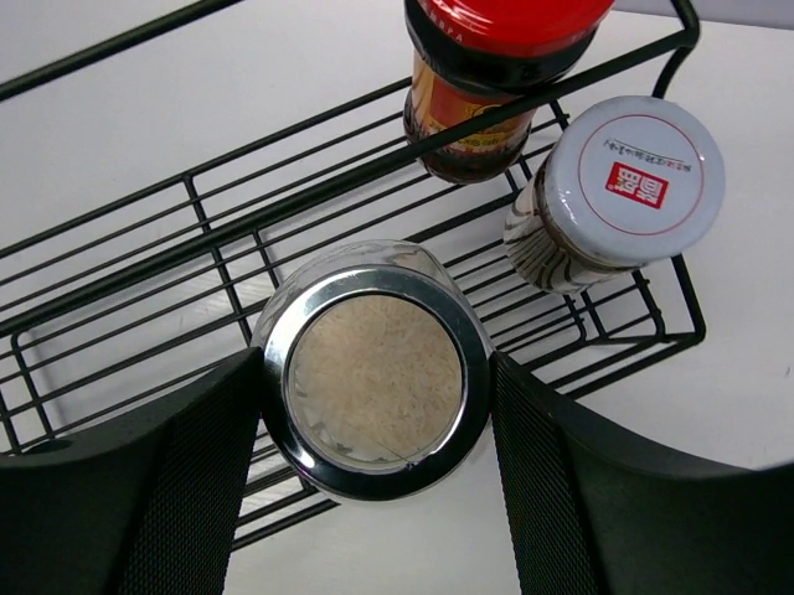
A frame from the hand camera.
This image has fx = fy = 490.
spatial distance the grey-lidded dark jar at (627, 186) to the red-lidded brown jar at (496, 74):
2.4 inches.
